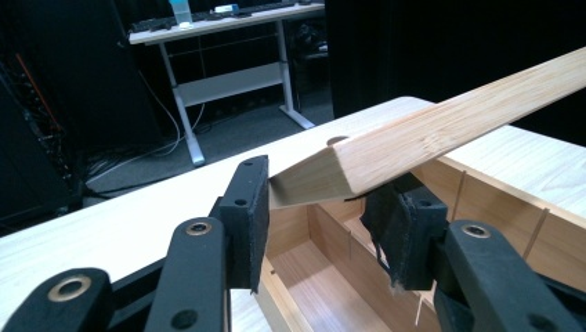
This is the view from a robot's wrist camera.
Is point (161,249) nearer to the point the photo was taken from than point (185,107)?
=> Yes.
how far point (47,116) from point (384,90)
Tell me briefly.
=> Estimated: 5.9ft.
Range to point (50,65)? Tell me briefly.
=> It's 5.4ft away.
